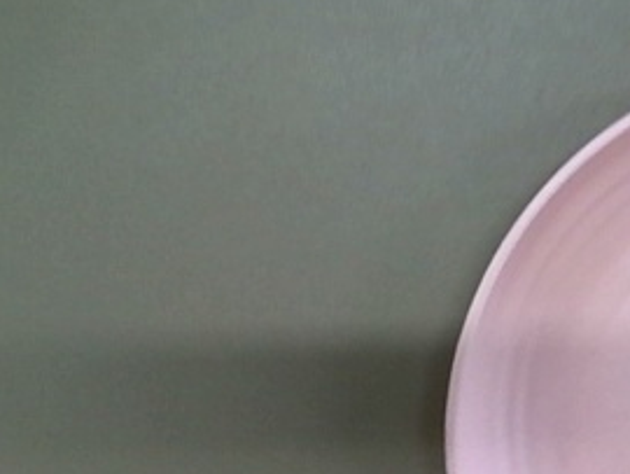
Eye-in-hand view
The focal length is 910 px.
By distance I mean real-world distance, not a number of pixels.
Could you work out the distance between pixel (x=348, y=222) and pixel (x=460, y=451)? Round it. Answer in a sentence.

In the real scene, pixel (x=348, y=222) and pixel (x=460, y=451) are separated by 7cm, point to point.

Is the camera closer to pixel (x=22, y=330) than to pixel (x=460, y=451)?

No

Distance from pixel (x=22, y=330) to pixel (x=318, y=183)? Round it. Answer in a sentence.

The straight-line distance between pixel (x=318, y=183) and pixel (x=22, y=330) is 10cm.

